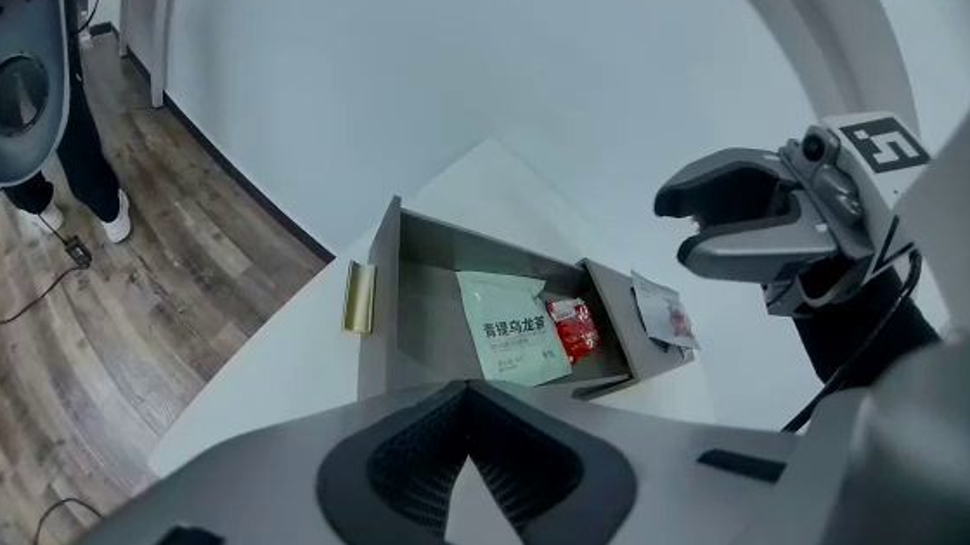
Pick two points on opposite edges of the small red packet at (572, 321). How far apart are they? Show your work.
Actual size ~ 5.6 cm
Endpoints: (563, 300), (587, 354)
Size in the image = sqrt((587 - 563)**2 + (354 - 300)**2) = 59 px
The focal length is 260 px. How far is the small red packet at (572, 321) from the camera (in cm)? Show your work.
Depth = focal length * actual size / size in the image = 260 * 5.6 / 59 = 24.7 cm
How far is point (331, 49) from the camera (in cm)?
50.7
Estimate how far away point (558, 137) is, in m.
0.49
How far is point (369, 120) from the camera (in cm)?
59.0
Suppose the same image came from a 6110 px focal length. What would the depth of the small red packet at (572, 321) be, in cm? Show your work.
Depth = focal length * actual size / size in the image = 6110 * 5.6 / 59 = 579.9 cm
